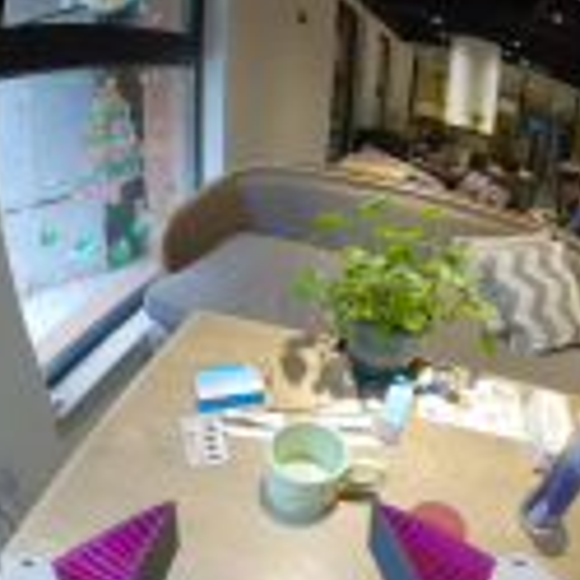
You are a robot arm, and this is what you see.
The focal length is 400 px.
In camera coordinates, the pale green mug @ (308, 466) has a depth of 0.52 metres.
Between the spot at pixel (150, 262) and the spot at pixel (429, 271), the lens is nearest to the spot at pixel (429, 271).
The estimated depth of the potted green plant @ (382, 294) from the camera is 0.62 metres.
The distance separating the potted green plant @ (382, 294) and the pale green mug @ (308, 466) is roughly 0.28 metres.
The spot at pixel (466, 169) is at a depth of 2.02 metres.
